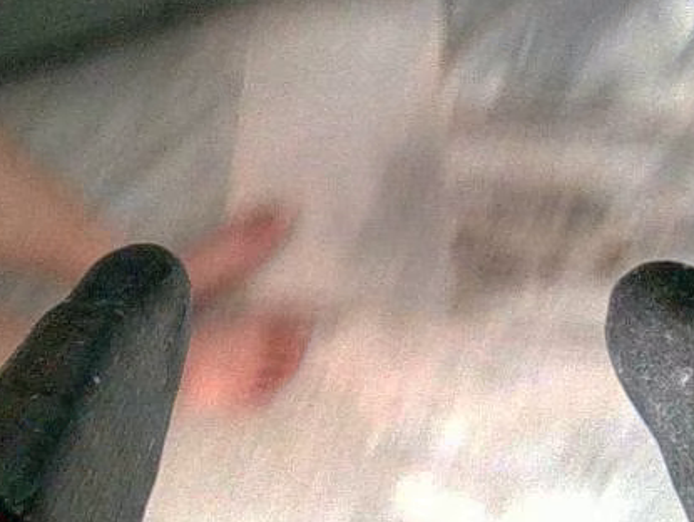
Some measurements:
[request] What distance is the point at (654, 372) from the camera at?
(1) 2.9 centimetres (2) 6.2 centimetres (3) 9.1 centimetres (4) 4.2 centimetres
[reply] (3)
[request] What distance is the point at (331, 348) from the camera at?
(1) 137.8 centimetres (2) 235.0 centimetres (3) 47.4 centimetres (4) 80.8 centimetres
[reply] (4)
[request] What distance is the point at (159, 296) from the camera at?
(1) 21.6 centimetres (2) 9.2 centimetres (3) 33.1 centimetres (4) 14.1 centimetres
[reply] (2)
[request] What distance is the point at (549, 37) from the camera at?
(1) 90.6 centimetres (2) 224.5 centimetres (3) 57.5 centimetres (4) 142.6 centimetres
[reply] (1)
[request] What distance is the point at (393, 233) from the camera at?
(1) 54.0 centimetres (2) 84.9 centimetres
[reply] (2)
